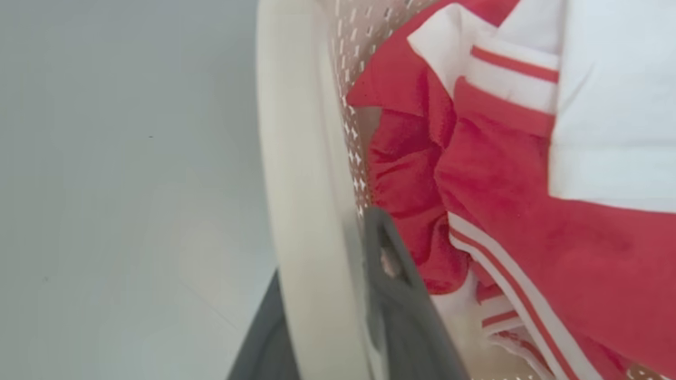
Q1. what depth is point (431, 76) at
a) 0.230 metres
b) 0.159 metres
A1. b

Q2. Compare point (474, 71) with point (467, 221): which one is closer to the camera?
a) point (467, 221)
b) point (474, 71)
A2. b

Q3. Looking at this photo, would you say point (161, 306) is nearer to the camera than point (635, 207)?
a) Yes
b) No
A3. b

Q4. Quick check: how far is point (37, 352) from point (431, 76)?
a) 0.167 metres
b) 0.234 metres
c) 0.461 metres
d) 0.329 metres
A4. b

